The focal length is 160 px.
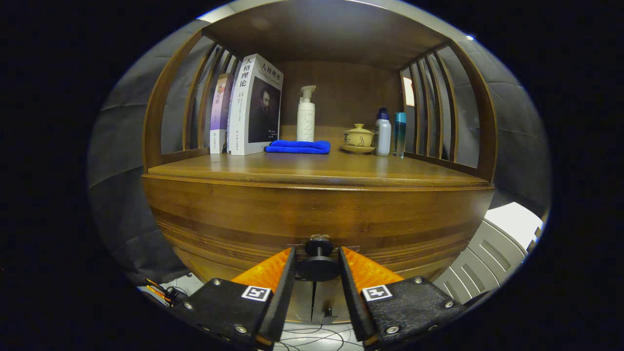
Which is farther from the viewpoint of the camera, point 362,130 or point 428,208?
point 362,130

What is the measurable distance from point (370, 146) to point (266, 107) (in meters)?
0.27

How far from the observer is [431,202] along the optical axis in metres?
0.14

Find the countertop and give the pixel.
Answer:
(341, 170)

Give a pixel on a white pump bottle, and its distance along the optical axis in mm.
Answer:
(305, 117), 350 mm

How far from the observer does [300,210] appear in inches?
5.61

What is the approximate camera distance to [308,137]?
36.7cm

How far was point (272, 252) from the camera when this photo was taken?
0.498 feet

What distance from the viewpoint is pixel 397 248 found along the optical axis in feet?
0.51

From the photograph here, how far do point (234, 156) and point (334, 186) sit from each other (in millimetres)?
215

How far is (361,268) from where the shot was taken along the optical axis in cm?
9.7

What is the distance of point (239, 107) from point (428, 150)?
0.43 m

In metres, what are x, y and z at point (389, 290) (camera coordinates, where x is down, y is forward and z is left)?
(0.064, 0.056, -0.037)

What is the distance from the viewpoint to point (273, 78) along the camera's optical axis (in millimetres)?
308

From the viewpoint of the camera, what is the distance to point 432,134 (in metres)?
0.29

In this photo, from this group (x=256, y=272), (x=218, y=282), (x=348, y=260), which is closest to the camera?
(x=218, y=282)

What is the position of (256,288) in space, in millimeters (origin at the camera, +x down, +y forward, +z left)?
(67, 63, 33)

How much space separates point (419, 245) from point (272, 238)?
175 mm

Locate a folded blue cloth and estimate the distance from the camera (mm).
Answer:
(298,146), 333 mm

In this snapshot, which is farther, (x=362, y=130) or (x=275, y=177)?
(x=362, y=130)

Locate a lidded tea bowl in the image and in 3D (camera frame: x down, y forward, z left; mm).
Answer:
[359,137], at (-116, 345, -96)
